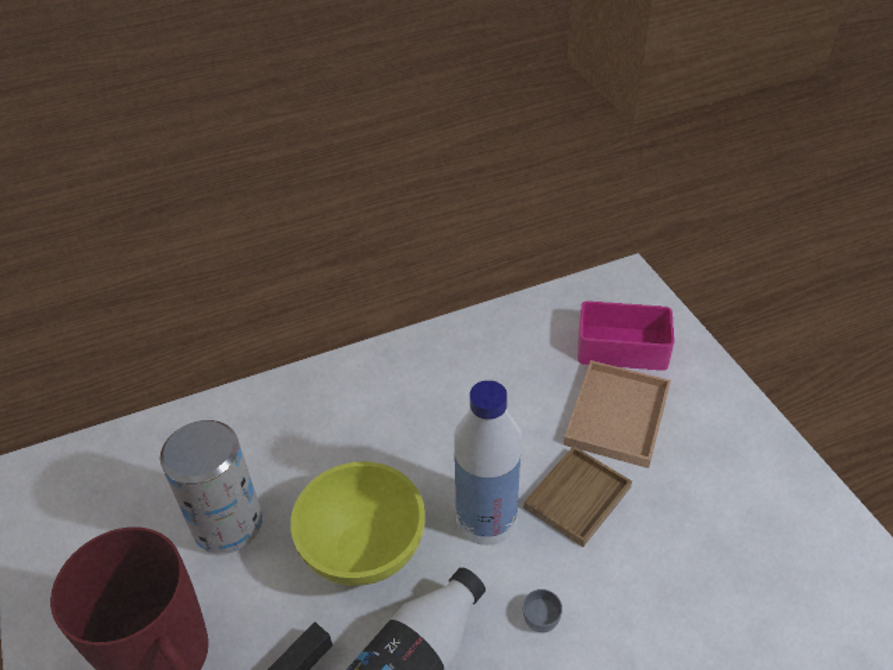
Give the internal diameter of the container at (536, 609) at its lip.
0.031 meters

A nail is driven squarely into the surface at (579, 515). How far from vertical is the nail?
0 degrees

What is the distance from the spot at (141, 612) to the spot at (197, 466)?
0.148 meters

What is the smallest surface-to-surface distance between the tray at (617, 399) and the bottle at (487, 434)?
0.088 meters

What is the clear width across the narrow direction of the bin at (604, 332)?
0.055 meters

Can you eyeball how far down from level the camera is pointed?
46 degrees

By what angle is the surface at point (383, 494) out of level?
56 degrees

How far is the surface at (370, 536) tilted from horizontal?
0 degrees

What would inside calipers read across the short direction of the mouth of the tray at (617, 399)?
0.080 meters

